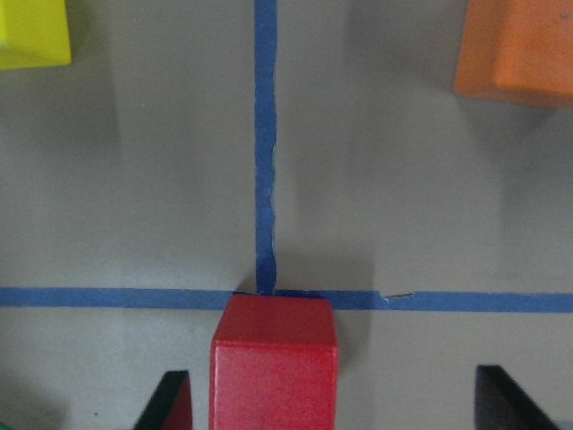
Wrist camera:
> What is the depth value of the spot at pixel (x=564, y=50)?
The camera is 0.152 meters from the spot at pixel (x=564, y=50).
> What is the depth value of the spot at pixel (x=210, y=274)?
The camera is 0.225 meters from the spot at pixel (x=210, y=274).
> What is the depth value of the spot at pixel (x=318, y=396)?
The camera is 0.180 meters from the spot at pixel (x=318, y=396).
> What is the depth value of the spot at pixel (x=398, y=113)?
The camera is 0.206 meters from the spot at pixel (x=398, y=113).
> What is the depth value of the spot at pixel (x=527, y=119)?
The camera is 0.203 meters from the spot at pixel (x=527, y=119).
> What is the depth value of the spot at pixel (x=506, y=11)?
The camera is 0.152 meters from the spot at pixel (x=506, y=11).
